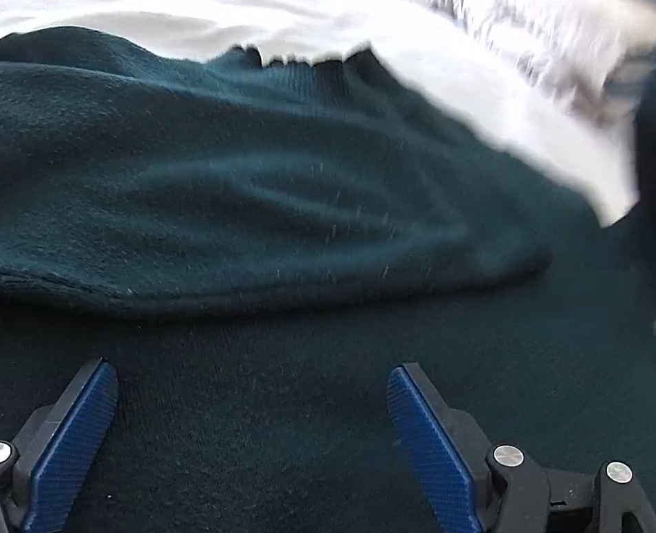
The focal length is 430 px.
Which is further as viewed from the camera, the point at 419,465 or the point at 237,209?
the point at 237,209

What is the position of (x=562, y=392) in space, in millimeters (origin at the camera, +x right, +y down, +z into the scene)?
(113, 59, 175)

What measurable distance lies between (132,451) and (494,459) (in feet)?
0.263

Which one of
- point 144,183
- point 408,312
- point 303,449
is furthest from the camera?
point 408,312

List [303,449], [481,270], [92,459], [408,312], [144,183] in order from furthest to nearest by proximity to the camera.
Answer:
[481,270] → [408,312] → [144,183] → [303,449] → [92,459]

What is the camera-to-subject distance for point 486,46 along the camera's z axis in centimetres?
84.1

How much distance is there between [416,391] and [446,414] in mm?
11

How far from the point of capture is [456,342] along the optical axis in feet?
0.533

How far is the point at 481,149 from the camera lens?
28.6 cm

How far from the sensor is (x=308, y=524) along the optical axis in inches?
3.74

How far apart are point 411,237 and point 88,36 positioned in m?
0.175

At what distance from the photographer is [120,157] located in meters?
0.136

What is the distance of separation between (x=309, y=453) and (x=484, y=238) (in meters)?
0.147

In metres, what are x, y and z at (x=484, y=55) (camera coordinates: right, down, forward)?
(0.324, -0.404, 0.731)

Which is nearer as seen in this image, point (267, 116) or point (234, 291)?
point (234, 291)

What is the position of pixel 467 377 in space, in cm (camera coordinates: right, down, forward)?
(5.4, 4.2, 15.4)

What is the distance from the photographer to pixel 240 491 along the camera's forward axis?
0.306 ft

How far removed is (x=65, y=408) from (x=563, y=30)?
3.329 ft

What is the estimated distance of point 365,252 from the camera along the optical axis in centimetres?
15.9

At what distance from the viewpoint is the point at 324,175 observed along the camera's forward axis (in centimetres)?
17.7

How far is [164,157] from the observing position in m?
0.145

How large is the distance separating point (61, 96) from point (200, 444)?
0.133m

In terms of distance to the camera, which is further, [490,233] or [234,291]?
[490,233]
